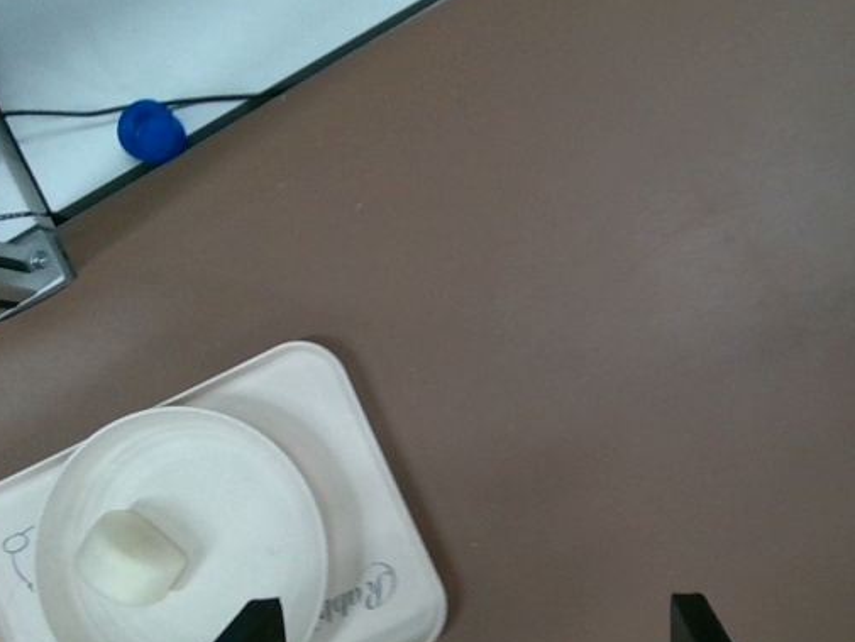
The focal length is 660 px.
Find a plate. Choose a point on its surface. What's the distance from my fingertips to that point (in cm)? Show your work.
Where the fingertips would meet: at (479, 607), depth: about 16.4 cm
Plate: at (219, 488), depth: about 43.9 cm
Forward = object depth - fingertip depth = 43.9 - 16.4 = 27.5 cm
Right of the fingertips: about -19.3 cm
Down from the fingertips: about 2.1 cm
Distance = sqrt(forward^2 + right^2 + down^2) = sqrt(27.5^2 + (-19.3)^2 + 2.1^2) = 33.7 cm
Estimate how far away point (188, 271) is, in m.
0.447
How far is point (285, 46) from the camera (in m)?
0.444
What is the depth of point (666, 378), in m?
0.421
